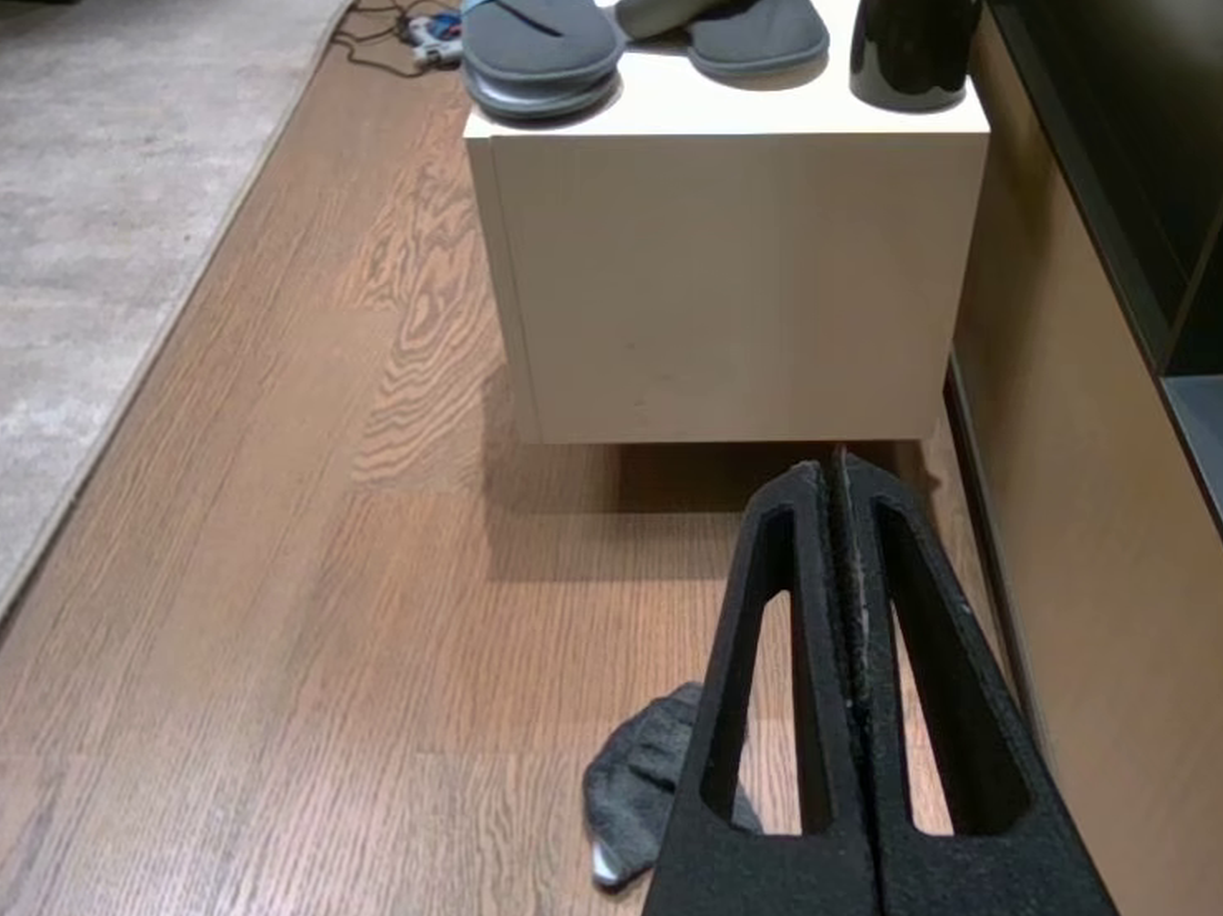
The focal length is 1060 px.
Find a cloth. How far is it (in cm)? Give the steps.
Position in the image: (652, 771)
Edge pixels: (602, 887), (651, 703)
Size in pixels = √((651 - 602)² + (887 - 703)²) = 190 px
Actual size ≈ 14.6 cm
Depth = focal length × actual size / size in pixels = 1060 × 14.6 / 190 = 81.5 cm
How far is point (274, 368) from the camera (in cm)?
121.0
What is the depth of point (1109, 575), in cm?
69.0
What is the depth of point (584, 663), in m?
0.934
